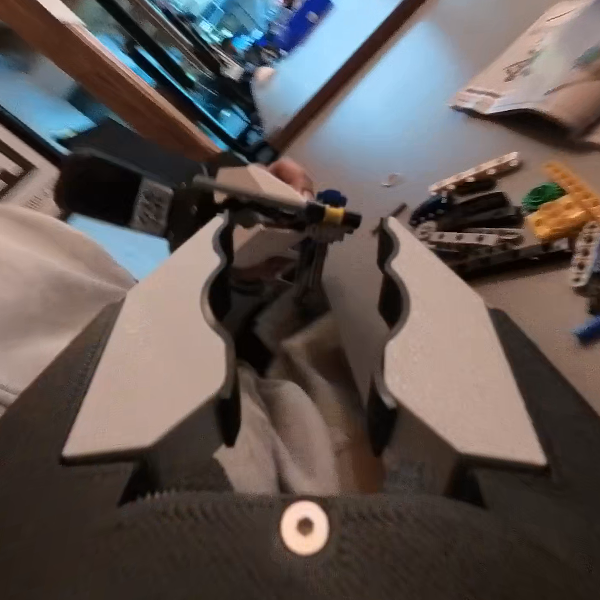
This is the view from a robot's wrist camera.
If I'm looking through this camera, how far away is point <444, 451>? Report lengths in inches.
Roughly 2.6 in.
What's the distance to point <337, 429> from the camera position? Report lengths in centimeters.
Roughly 28.1 cm.
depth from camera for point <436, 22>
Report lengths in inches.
Roughly 22.2 in.
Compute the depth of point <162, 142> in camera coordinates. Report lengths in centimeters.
Roughly 185.2 cm.
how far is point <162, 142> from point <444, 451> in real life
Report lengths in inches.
Roughly 81.4 in.
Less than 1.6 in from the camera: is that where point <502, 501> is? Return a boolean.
False
